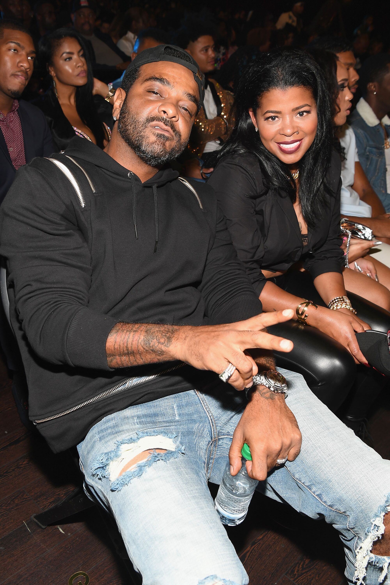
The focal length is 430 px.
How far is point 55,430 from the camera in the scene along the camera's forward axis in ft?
3.49

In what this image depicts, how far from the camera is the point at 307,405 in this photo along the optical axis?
3.96 feet

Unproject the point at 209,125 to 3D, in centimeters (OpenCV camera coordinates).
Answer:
(10, -114, 293)

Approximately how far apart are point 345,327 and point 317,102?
0.89m

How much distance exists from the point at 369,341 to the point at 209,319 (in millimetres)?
583

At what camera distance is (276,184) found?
165 centimetres

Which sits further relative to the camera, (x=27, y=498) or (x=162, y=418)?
(x=27, y=498)

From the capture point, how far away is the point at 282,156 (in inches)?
66.6

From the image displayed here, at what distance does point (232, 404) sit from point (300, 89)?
1178mm

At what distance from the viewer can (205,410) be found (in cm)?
118

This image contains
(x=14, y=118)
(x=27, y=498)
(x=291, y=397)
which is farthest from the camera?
(x=14, y=118)

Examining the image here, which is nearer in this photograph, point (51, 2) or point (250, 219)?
point (250, 219)

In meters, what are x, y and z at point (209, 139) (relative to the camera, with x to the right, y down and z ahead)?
(0.10, -1.05, 2.93)

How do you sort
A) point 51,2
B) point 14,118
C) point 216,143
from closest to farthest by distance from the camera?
point 14,118 < point 216,143 < point 51,2

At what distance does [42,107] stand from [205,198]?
1.95m

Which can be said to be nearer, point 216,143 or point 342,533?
point 342,533

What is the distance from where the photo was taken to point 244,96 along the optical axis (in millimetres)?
1721

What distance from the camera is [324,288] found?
176 centimetres

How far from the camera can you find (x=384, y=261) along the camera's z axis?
7.34 ft

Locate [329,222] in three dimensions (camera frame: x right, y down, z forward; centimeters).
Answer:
(58, -30, 186)

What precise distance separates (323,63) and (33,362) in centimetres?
208

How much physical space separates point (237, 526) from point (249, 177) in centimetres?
126

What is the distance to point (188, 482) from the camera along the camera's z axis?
0.95m
